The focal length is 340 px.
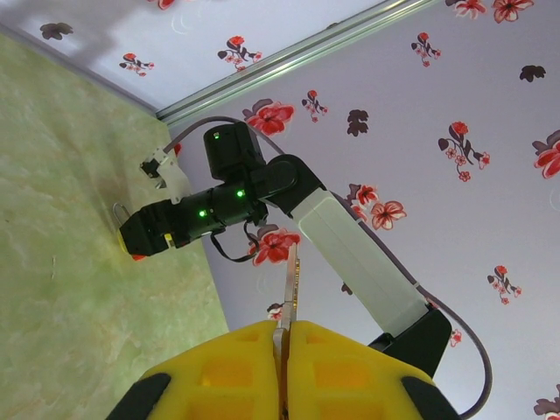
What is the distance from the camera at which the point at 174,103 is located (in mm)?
777

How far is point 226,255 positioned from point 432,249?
16.71 inches

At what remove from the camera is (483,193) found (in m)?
0.650

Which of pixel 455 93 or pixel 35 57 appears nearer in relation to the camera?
pixel 35 57

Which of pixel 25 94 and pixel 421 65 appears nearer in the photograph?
pixel 25 94

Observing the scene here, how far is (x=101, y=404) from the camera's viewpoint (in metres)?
0.366

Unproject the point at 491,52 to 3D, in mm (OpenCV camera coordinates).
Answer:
(409, -305, 659)

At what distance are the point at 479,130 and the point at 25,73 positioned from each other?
0.744 metres

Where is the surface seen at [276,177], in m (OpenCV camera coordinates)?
(-0.004, -0.038, 0.403)

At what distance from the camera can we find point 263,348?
7.4cm

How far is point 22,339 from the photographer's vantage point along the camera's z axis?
0.316 meters

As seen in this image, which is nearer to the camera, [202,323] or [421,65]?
[202,323]

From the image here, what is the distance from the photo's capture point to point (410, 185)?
2.239 ft

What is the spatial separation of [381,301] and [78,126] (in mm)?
474

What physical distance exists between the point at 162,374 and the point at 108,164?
531 millimetres

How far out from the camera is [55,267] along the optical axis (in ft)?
1.231

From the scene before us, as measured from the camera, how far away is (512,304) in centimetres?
62.8
